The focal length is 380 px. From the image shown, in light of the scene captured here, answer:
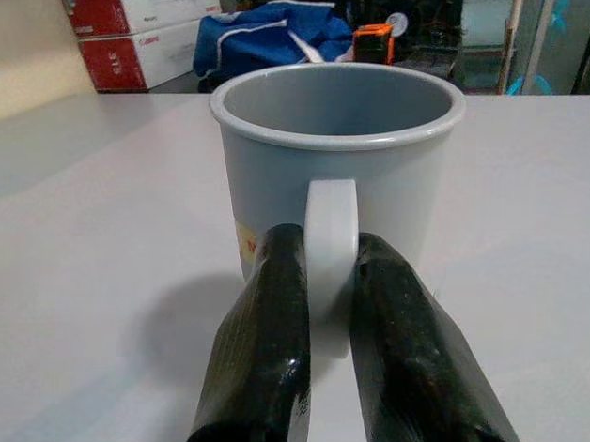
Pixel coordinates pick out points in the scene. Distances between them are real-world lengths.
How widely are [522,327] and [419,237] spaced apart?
3.90 inches

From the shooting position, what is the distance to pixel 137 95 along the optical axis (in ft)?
2.507

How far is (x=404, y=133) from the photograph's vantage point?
0.098 meters

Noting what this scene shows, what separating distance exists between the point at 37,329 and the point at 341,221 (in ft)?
0.740

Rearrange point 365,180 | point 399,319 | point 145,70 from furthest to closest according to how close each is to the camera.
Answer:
point 145,70
point 365,180
point 399,319

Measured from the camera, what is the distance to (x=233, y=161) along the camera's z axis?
0.412ft

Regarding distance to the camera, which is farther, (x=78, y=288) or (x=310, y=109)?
(x=78, y=288)

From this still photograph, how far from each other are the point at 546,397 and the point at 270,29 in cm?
70.5

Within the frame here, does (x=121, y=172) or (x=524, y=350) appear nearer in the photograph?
(x=524, y=350)

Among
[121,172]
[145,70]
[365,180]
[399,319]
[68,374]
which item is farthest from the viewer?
[145,70]

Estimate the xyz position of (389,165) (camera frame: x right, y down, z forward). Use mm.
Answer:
(25, -15, 101)

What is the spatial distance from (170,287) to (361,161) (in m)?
0.186

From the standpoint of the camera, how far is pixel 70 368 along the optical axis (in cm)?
19.9

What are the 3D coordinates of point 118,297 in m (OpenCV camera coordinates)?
(-0.113, 0.049, 0.243)

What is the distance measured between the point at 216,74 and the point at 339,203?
2.621ft

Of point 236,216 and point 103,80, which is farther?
point 103,80

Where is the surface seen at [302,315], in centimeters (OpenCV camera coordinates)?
(0.1, 1.6, 6.2)

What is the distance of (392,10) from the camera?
0.879 metres

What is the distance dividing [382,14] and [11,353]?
37.37 inches

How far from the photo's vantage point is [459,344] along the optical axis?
61 millimetres

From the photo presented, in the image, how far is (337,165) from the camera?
0.098 meters

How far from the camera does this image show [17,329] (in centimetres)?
22.8

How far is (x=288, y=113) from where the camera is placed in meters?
0.169
